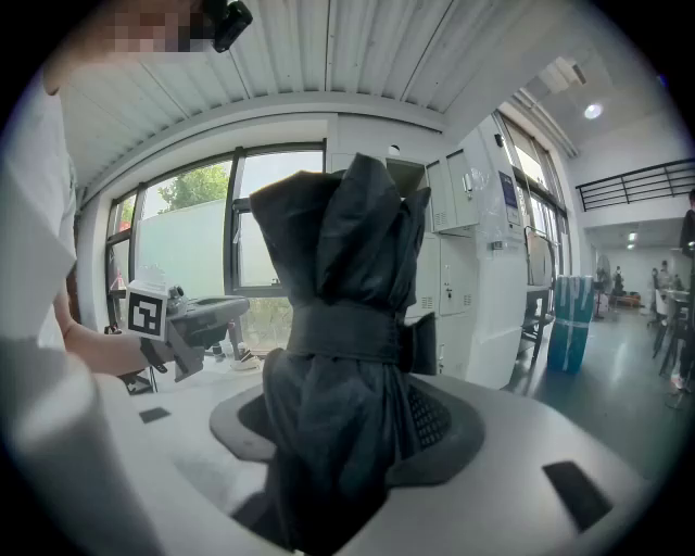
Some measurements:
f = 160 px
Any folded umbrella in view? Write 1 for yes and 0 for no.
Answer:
1
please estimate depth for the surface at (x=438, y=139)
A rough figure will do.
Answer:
51 inches.
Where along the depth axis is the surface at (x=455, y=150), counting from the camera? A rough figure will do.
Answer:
24 inches.
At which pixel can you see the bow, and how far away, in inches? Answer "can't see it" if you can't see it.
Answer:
can't see it
